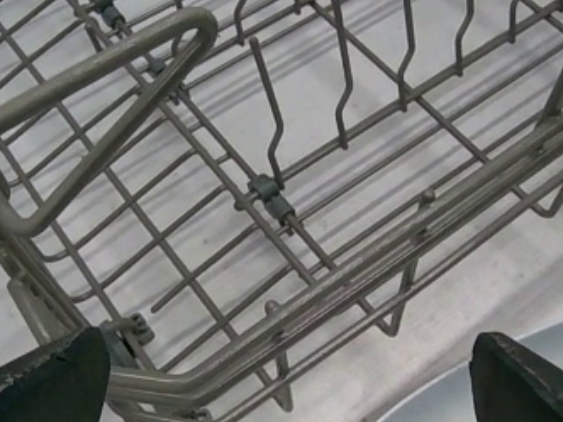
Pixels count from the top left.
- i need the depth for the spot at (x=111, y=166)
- about 40.3 centimetres
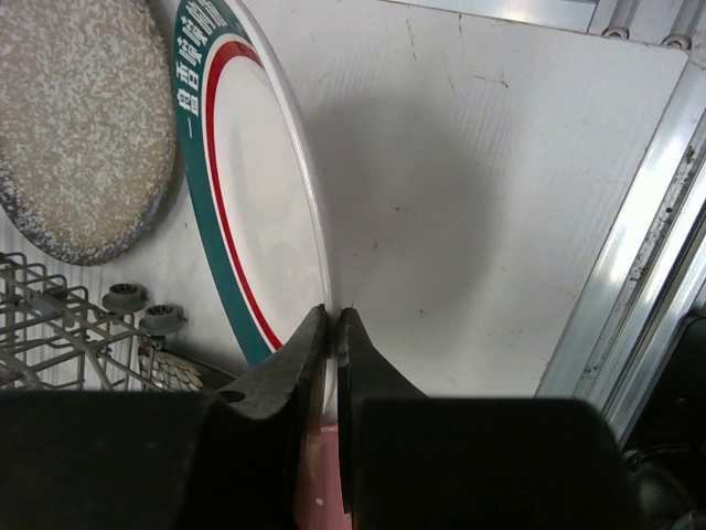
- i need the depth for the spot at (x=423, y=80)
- about 26.3 centimetres
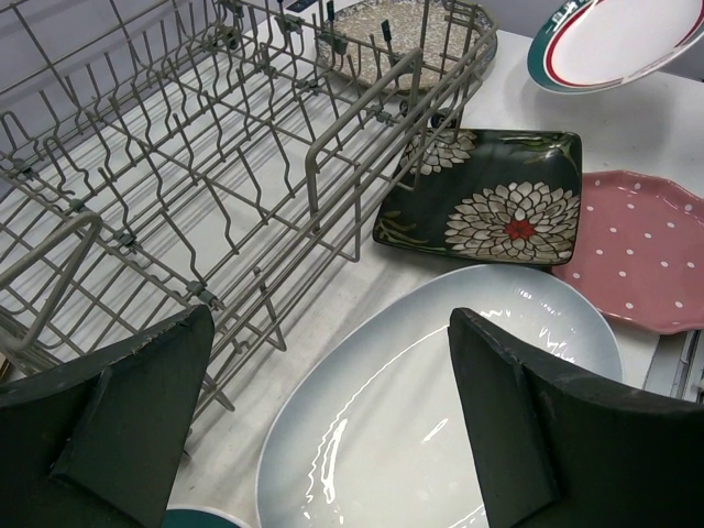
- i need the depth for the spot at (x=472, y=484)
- about 32.3 centimetres
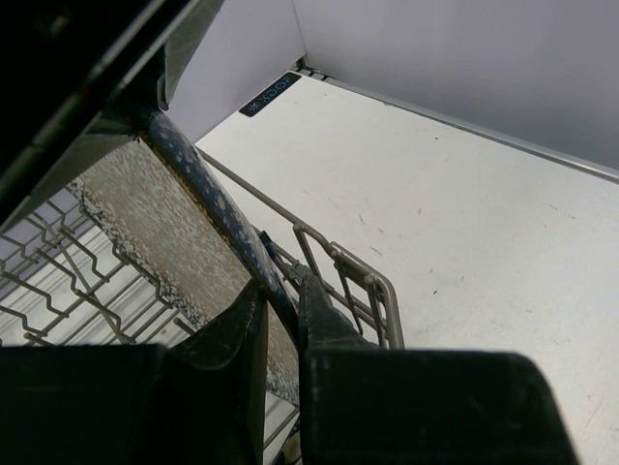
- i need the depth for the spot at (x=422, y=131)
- about 44.2 centimetres
